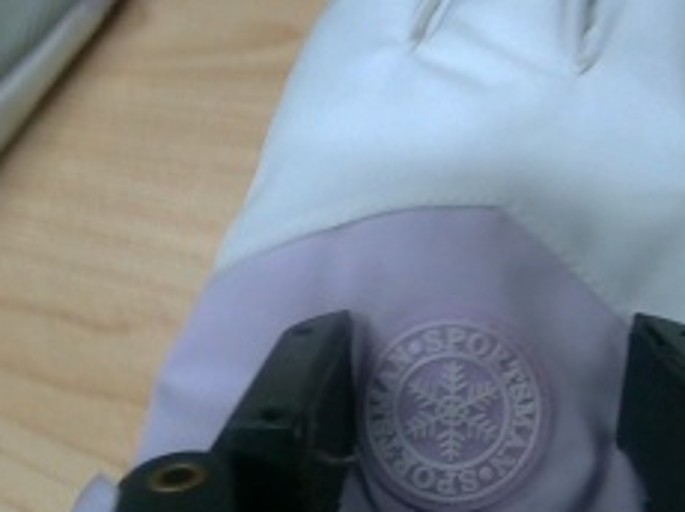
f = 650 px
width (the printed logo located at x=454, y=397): 2.7 cm
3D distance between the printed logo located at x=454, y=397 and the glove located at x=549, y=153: 4.6 cm
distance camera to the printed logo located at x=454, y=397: 9.7 cm
